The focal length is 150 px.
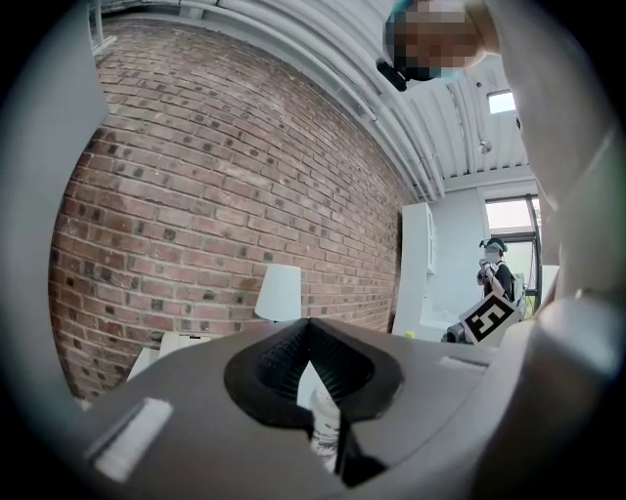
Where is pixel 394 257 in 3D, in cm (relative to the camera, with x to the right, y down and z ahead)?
(87.9, 10.3, 143.1)

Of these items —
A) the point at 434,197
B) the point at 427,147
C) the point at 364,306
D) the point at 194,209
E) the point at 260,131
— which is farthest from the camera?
the point at 434,197

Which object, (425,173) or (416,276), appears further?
(425,173)

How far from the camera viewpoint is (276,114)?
0.620m

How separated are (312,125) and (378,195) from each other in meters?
0.819

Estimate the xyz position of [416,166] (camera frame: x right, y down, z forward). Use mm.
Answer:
(1378, -1067, 1553)

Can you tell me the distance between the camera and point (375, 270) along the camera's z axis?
1144 mm

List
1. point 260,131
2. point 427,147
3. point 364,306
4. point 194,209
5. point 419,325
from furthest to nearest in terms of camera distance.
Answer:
point 427,147 > point 419,325 > point 364,306 > point 260,131 > point 194,209

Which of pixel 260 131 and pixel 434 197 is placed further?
pixel 434 197

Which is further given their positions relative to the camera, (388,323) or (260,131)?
(388,323)

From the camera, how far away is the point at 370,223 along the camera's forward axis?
1.117m

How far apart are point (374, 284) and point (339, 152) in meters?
1.043

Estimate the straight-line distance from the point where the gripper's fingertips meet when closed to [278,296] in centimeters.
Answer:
36.3

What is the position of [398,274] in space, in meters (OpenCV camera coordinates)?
(0.981, 0.308, 1.502)

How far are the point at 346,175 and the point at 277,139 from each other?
534 mm

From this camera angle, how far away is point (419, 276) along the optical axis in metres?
1.214

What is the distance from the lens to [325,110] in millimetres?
870

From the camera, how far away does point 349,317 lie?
92.3 cm

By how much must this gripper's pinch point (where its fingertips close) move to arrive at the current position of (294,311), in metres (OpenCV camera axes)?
(-0.061, 0.156, 0.350)

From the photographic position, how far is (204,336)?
0.417m

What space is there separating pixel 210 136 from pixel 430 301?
3041 mm

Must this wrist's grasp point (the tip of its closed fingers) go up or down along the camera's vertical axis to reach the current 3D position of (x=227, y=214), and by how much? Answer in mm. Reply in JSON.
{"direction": "up", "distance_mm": 176}

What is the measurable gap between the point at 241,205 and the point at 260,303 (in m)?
0.366

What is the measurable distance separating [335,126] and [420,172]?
1505 mm

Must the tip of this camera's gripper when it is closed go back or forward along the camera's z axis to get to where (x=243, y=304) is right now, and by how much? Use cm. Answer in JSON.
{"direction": "forward", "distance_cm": 40.7}

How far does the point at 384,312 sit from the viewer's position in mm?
1280

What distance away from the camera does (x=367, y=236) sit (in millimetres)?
1076
